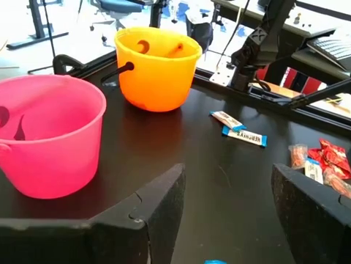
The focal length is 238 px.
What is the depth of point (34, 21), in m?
2.52
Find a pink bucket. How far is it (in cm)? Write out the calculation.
Position in the image: (33, 132)
Endpoints: (35, 75), (35, 198)
Apparent size = 198 - 75 = 123 px
True size ~ 16.6 cm
Distance = focal length * true size / apparent size = 238 * 16.6 / 123 = 32.1 cm
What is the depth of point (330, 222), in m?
0.06
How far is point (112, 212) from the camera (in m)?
0.06
